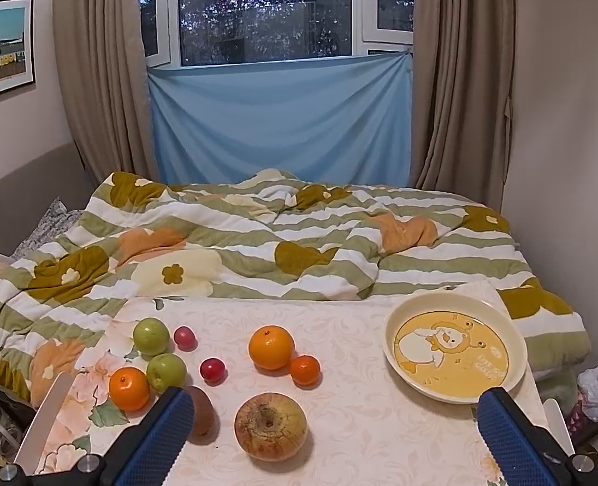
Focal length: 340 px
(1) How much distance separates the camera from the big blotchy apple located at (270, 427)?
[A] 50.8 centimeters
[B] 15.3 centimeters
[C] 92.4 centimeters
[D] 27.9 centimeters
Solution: D
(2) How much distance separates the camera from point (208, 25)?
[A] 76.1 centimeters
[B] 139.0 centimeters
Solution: B
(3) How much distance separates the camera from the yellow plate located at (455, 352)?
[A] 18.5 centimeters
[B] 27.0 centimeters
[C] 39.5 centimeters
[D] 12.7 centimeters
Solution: C
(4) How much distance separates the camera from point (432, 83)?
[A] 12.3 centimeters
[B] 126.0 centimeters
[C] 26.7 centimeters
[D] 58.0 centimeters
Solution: B
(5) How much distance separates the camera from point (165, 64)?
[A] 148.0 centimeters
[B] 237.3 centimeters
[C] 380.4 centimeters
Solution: A
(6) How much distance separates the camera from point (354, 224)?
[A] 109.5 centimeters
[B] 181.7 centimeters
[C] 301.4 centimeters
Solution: A
